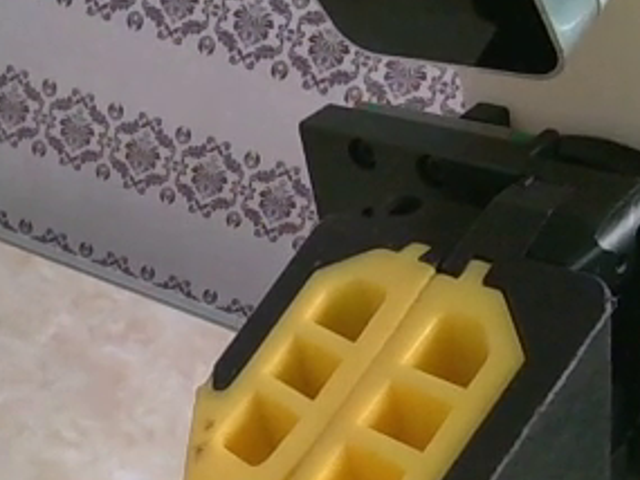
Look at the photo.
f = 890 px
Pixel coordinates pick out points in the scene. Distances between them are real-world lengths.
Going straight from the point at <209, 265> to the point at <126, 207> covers 8.8 centimetres.
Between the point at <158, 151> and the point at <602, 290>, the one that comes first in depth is the point at <602, 290>.
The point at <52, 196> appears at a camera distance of 76.1 centimetres.
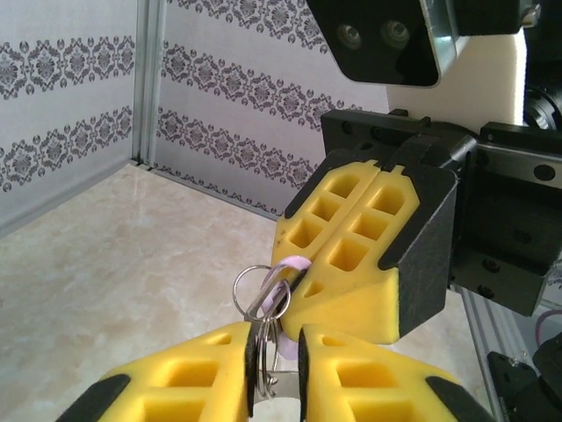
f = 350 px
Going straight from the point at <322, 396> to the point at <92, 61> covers 66.1 centimetres.
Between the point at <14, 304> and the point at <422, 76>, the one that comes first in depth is the point at <422, 76>.
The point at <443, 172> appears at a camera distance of 11.0 centimetres.
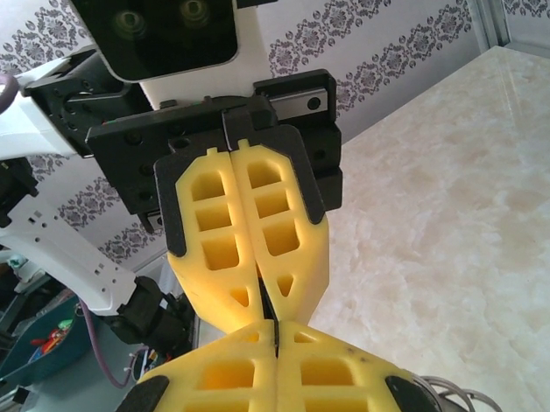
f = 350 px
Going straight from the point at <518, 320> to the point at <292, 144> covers 32.9 centimetres.
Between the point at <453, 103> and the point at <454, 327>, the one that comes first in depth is the point at <454, 327>.
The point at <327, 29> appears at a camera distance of 64.5 centimetres.
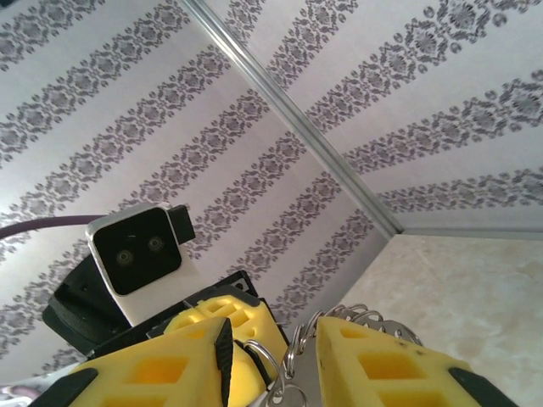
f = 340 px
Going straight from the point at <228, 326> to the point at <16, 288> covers 75.7 centimetres.
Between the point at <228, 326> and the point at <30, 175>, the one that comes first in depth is the point at <228, 326>.
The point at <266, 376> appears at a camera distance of 12.8 centimetres.
